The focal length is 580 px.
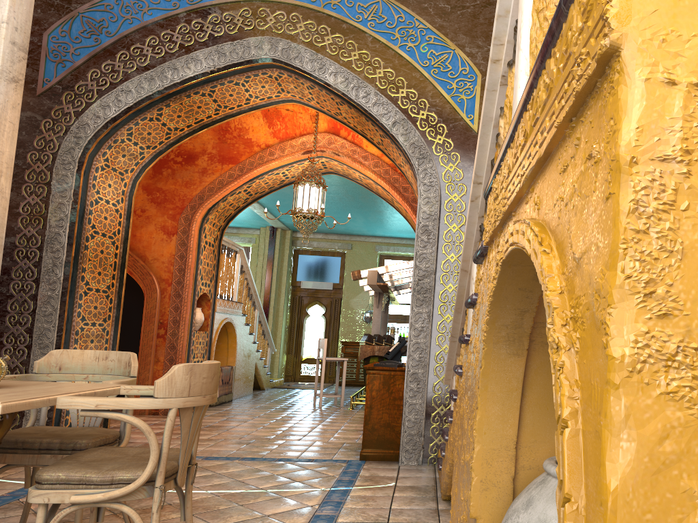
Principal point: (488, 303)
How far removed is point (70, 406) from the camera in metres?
2.59

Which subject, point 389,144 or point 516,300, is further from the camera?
point 389,144

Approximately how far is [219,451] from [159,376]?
11.2ft

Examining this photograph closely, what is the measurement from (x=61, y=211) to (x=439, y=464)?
4784 mm

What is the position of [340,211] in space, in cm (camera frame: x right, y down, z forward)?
(-367, -224, 1419)

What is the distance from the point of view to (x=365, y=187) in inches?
426

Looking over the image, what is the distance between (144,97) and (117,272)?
213 cm

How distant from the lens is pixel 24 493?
457 cm

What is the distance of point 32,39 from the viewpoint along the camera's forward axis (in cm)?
623

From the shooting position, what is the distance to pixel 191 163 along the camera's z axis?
9.42 meters

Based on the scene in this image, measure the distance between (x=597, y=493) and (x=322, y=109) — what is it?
7.65 meters

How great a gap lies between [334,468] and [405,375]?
1200 millimetres

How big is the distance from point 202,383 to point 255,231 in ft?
50.1

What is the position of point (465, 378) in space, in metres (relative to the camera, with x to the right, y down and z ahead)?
(-0.12, 0.41, 3.16)

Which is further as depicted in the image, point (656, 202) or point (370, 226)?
point (370, 226)

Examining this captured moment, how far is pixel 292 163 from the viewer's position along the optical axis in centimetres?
972

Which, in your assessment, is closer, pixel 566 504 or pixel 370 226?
pixel 566 504

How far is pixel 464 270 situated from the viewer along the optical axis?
4150mm

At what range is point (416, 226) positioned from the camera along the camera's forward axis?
645 centimetres

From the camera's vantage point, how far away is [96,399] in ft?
8.59

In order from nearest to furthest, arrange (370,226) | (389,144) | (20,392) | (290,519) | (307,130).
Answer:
(20,392)
(290,519)
(389,144)
(307,130)
(370,226)

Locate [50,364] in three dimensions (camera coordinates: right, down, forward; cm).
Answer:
(-291, 41, 386)

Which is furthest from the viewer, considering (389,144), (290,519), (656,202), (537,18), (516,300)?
(389,144)
